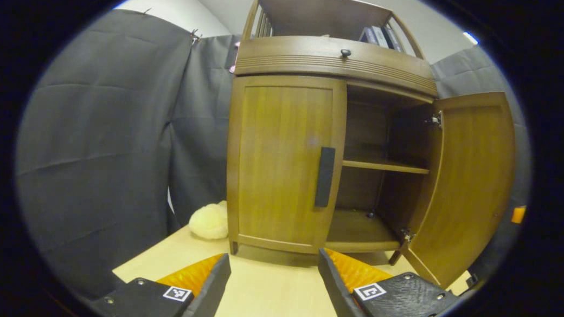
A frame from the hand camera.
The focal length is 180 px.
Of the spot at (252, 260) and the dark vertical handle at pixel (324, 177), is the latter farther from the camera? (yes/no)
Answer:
No.
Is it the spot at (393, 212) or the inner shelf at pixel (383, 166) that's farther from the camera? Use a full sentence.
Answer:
Comparing the spot at (393, 212) with the inner shelf at pixel (383, 166), the object at greater depth is the spot at (393, 212).
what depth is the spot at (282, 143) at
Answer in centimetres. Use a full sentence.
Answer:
Looking through the camera, the spot at (282, 143) is about 20.7 centimetres away.
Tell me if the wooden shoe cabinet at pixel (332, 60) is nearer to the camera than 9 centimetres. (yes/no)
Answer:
No.
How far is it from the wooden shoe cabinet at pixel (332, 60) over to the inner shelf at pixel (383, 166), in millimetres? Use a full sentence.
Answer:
A straight line from the wooden shoe cabinet at pixel (332, 60) to the inner shelf at pixel (383, 166) would be 169 millimetres long.
